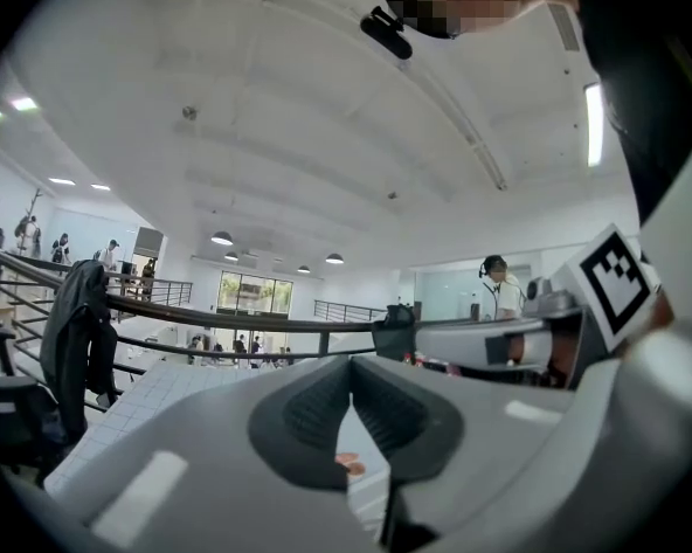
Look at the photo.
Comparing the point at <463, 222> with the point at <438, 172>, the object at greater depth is the point at <463, 222>.
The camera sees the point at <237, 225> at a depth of 14.0 feet.
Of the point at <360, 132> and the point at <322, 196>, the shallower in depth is the point at <360, 132>.
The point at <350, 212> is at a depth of 13.7 feet.
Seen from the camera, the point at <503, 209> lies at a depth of 8.1 feet.
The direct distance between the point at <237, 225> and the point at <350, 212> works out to 10.0 feet.
